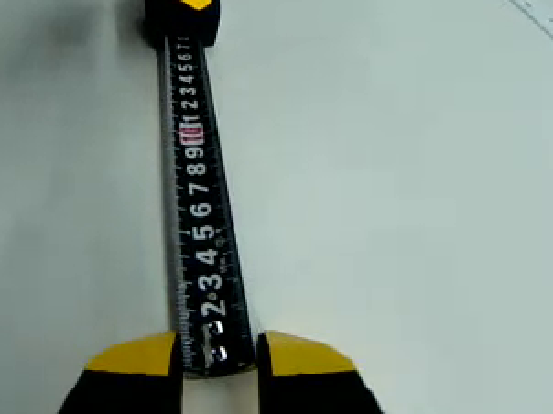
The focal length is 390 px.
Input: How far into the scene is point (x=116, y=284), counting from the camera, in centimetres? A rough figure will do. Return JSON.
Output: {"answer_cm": 14}
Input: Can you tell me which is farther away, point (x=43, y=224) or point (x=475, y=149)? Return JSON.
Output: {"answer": "point (x=475, y=149)"}
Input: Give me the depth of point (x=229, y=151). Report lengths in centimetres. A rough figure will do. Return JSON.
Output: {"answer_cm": 18}
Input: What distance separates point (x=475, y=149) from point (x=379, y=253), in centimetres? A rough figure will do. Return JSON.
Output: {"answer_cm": 10}
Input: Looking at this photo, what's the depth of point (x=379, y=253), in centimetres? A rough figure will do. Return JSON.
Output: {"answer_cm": 16}
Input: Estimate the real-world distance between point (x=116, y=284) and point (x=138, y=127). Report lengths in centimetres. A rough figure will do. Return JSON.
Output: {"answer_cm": 8}
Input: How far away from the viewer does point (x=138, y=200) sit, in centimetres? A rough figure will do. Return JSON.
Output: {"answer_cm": 16}
